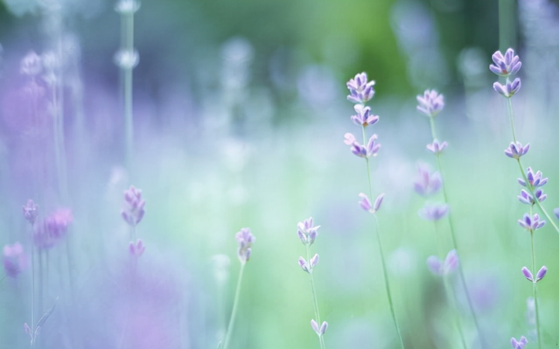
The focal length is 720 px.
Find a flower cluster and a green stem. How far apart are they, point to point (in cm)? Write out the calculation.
Flower cluster: pixel (506, 71), depth: about 38.2 cm
Green stem: pixel (380, 249), depth: about 37.2 cm
Difference across the image: about 11.5 cm
Depth difference = 38.2 - 37.2 = 1.0 cm
Total distance = sqrt(difference across the image^2 + depth difference^2) = sqrt(11.5^2 + 1.0^2) = 11.5 cm
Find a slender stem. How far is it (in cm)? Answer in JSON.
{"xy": [455, 244], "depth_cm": 40.2}
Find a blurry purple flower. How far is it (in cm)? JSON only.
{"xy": [52, 228], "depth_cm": 42.4}
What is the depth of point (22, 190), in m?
0.522
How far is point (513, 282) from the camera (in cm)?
54.3
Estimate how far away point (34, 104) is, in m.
0.502
